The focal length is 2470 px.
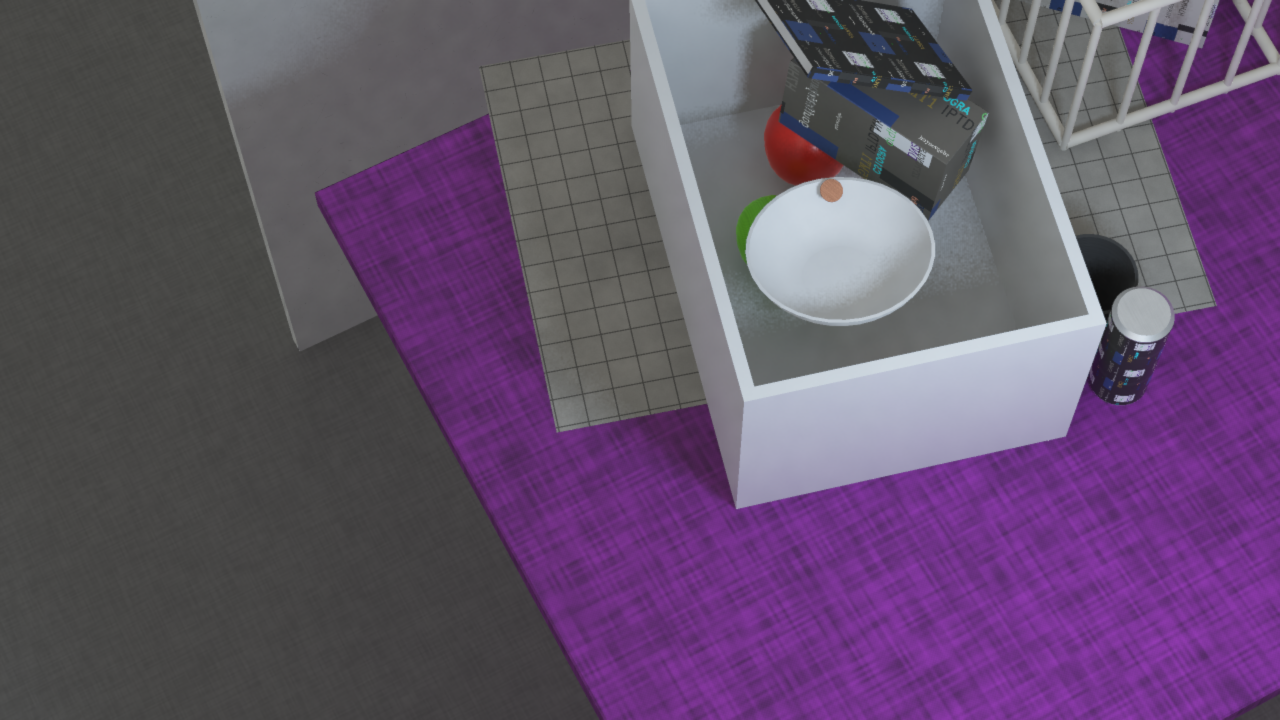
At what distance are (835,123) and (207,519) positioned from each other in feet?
3.784

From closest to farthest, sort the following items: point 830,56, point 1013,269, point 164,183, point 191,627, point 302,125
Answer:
1. point 830,56
2. point 1013,269
3. point 302,125
4. point 191,627
5. point 164,183

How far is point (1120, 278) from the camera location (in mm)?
2182

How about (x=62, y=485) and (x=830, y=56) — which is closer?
(x=830, y=56)

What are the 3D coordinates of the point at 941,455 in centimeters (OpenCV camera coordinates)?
(26.3, 8.3, 215.5)

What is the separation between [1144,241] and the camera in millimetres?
2268

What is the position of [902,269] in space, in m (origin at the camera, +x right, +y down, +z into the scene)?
(0.223, -0.077, 2.104)

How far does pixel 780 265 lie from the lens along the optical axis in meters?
2.117

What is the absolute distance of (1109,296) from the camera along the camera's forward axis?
7.253 feet

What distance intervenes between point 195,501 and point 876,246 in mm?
1179

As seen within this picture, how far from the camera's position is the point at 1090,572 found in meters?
2.127

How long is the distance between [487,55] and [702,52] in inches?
22.38

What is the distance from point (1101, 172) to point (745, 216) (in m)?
0.350

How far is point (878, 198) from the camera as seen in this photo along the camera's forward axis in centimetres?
212.7

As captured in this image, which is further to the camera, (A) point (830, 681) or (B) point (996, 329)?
(B) point (996, 329)

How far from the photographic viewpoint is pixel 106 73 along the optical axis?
3273 millimetres

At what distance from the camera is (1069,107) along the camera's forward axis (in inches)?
91.82
